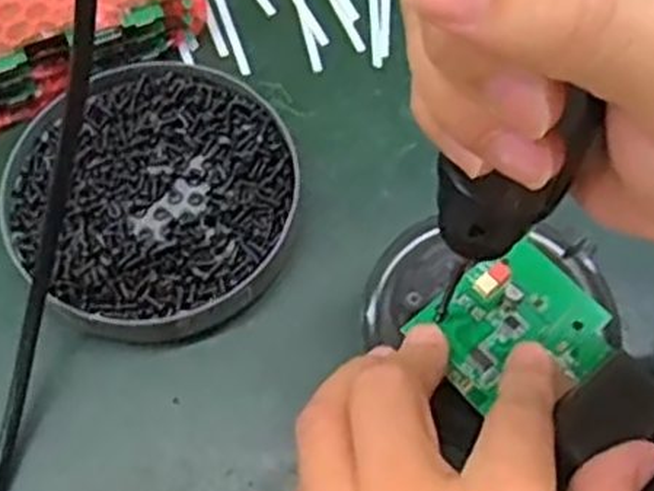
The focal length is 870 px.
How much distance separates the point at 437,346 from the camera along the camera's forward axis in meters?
0.293

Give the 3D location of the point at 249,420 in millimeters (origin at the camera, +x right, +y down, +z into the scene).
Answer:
(-28, 62, 316)

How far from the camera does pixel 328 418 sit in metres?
0.264

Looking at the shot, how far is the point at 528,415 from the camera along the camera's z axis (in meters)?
0.261

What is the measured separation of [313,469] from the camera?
0.852ft

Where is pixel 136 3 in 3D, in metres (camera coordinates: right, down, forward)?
(-0.079, -0.100, 0.349)

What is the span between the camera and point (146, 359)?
12.68 inches

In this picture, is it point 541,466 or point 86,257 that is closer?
point 541,466

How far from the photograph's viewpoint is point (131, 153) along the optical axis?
1.123ft

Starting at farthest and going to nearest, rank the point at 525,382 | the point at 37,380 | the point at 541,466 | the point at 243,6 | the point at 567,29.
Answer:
the point at 243,6
the point at 37,380
the point at 525,382
the point at 541,466
the point at 567,29

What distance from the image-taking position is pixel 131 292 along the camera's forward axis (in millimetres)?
313

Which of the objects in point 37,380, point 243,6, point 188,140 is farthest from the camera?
point 243,6

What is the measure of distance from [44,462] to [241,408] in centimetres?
7.0

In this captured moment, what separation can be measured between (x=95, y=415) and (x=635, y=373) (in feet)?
0.612

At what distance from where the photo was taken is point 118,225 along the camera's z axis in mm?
327

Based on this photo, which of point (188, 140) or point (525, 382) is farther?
point (188, 140)

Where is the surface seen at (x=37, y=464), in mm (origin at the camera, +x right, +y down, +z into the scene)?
(-100, 75, 302)

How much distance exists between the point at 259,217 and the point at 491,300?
0.090 meters

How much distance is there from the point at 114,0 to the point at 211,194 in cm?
9.3

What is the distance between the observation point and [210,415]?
315 mm

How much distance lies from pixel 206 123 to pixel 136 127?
2.9 centimetres

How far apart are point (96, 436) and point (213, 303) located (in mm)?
62

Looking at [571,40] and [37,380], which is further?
[37,380]
